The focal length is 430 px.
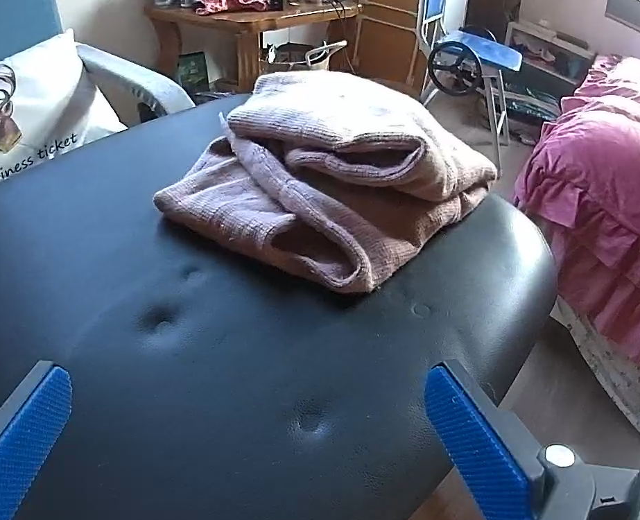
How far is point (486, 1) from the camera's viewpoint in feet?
6.161

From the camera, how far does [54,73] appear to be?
72.0 cm

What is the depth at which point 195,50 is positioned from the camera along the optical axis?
129.7cm

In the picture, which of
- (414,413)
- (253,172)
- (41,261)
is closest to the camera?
(414,413)

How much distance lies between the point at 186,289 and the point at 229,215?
7.5 cm

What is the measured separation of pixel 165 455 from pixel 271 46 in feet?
3.932

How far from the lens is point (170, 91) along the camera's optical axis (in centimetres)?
66.8

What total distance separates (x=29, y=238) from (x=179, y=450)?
0.278 m

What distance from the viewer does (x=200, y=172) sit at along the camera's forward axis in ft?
1.363

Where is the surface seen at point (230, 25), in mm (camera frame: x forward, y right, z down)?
(930, -203, -584)

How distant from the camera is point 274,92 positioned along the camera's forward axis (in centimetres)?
46.9

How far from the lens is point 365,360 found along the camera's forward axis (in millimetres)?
302

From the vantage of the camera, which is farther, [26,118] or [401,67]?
[401,67]

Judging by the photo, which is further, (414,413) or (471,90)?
(471,90)

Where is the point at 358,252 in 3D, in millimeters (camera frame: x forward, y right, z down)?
(331, 30, -6)

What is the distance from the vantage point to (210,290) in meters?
0.338

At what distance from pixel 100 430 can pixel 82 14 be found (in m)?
1.294

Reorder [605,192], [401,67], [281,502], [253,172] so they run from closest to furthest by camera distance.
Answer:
[281,502], [253,172], [605,192], [401,67]

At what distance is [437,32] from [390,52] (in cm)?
47.7

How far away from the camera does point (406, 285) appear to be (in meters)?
0.359

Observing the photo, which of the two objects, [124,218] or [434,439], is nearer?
[434,439]

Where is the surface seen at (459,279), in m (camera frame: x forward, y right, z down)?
(0.368, 0.125, 0.018)

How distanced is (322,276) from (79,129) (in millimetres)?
713
